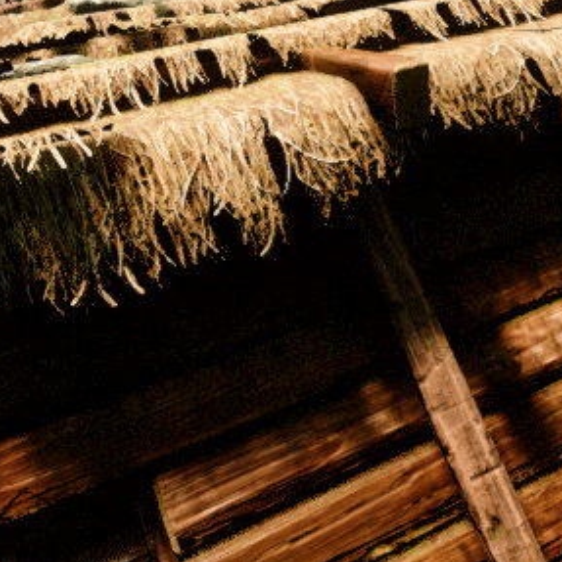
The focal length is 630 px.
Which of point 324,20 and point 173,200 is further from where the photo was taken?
point 324,20

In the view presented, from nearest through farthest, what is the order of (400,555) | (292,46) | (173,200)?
(173,200) < (400,555) < (292,46)

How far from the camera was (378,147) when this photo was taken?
2769mm

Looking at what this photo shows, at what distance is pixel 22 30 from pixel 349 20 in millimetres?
2643

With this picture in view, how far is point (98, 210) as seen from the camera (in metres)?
2.57

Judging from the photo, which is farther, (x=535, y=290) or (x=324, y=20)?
(x=324, y=20)

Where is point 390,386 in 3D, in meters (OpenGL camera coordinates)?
(0.53, -0.49, -2.95)

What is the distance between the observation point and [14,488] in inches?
104

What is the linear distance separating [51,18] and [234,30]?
1.84 metres

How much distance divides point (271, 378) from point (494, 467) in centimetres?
110

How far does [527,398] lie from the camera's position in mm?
3045

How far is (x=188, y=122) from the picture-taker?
280 cm

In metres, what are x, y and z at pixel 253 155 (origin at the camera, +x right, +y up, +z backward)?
(-0.10, 0.54, -2.69)

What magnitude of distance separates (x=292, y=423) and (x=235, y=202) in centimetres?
102

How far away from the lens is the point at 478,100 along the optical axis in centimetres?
299

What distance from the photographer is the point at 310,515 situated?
276 centimetres

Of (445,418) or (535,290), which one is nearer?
(445,418)

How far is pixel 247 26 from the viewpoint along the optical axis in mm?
4373

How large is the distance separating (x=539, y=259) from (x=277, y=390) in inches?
61.9

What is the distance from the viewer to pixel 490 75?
3025 millimetres

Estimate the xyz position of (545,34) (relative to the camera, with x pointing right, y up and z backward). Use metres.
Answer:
(1.47, 1.37, -3.24)

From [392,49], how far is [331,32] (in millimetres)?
381

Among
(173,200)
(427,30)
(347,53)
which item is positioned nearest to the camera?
(173,200)
